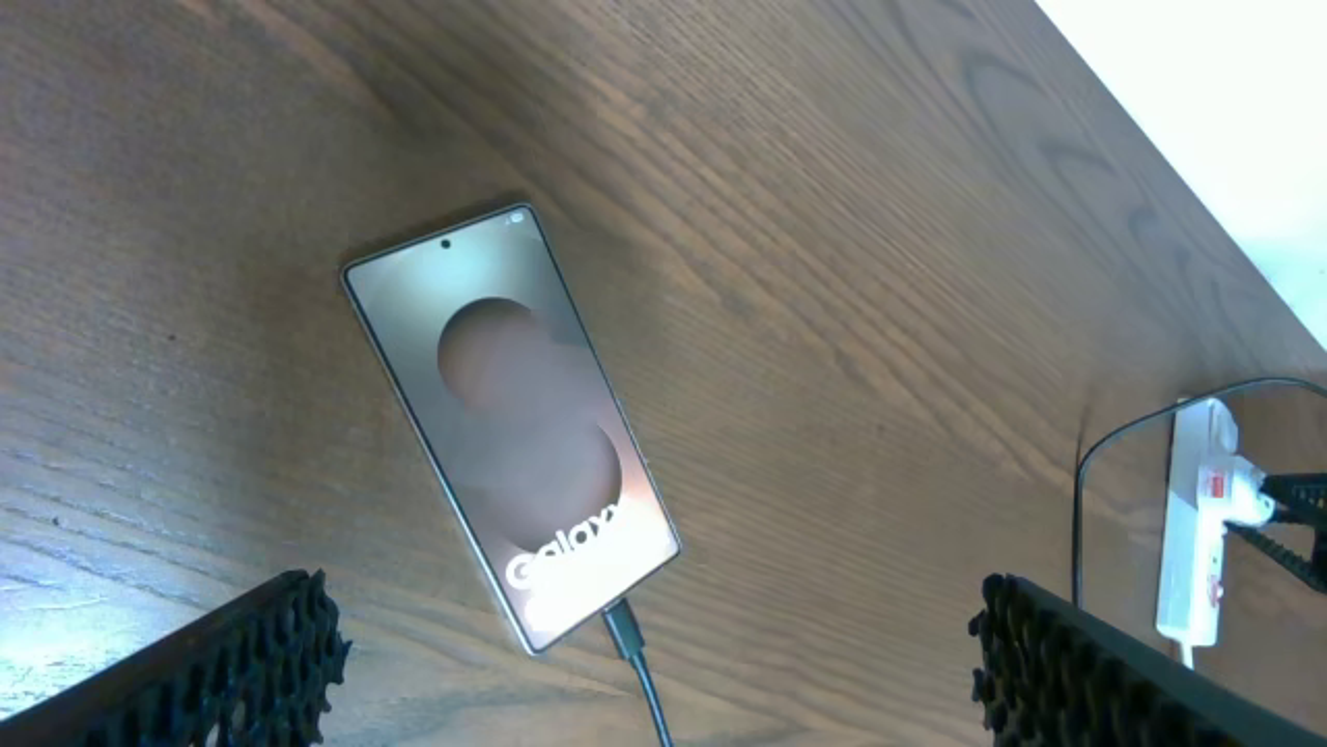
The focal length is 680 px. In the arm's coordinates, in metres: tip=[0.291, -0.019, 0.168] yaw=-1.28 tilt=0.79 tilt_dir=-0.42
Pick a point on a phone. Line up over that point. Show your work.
Phone: at (459, 297)
Going straight down, the gripper lands at: (394, 510)
Gap right in the picture: about 0.016 m
Gap up in the picture: about 0.079 m
Picture right, in the arm's axes = (cos(yaw), sin(yaw)) = (cos(-1.28), sin(-1.28)) = (0.287, -0.958)
Picture up, in the arm's axes = (-sin(yaw), cos(yaw)) = (0.958, 0.287)
Move = gap right * picture right + gap up * picture up = 0.016 * (0.287, -0.958) + 0.079 * (0.958, 0.287) = (0.080, 0.007) m
Target = tip + move = (0.291, -0.019) + (0.080, 0.007) = (0.371, -0.012) m
Distance to move = sqrt(0.080^2 + 0.007^2) = 0.080 m
Lined up before moving (within 0.02 m)? 0.080 >= 0.02, so no
